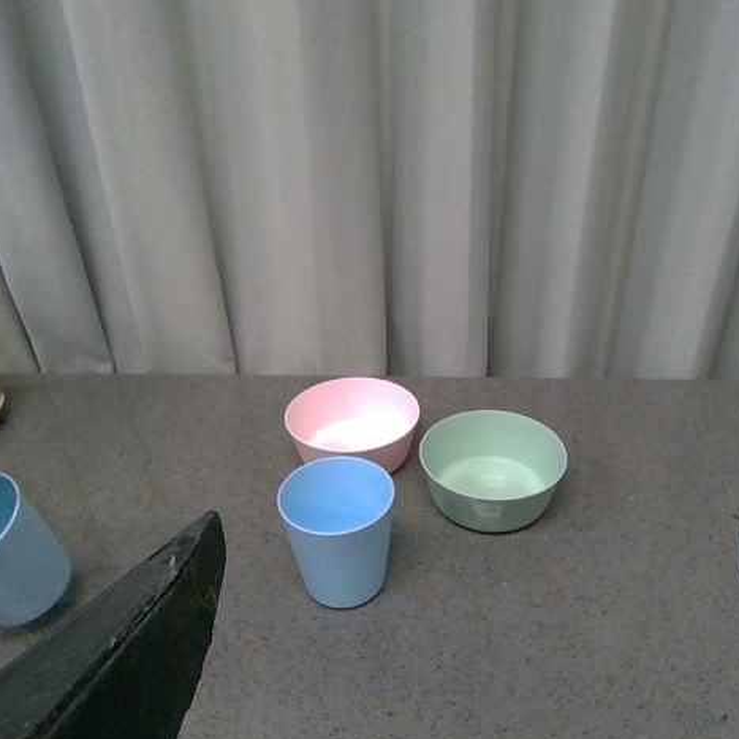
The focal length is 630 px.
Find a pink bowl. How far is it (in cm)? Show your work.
Location: (363, 418)
Endpoints: (285, 413), (414, 428)
Apparent size = √((414 − 285)² + (428 − 413)²) = 130 px
Real size ≈ 11.7 cm
Distance = focal length × real size / apparent size = 630 × 11.7 / 130 = 56.7 cm
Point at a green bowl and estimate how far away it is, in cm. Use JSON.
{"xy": [492, 466], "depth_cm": 56.0}
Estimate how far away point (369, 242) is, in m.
0.64
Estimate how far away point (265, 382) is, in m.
0.70
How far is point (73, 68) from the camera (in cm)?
56.1
